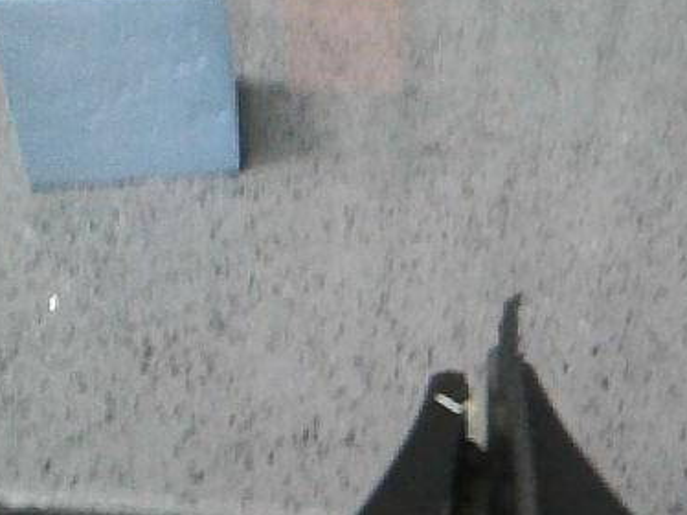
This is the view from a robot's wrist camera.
> offset fingertips→the smooth block at (103,13), gripper frame, all three axes
[cm] A rough figure will do.
10 centimeters to the left / 3 centimeters up / 15 centimeters forward
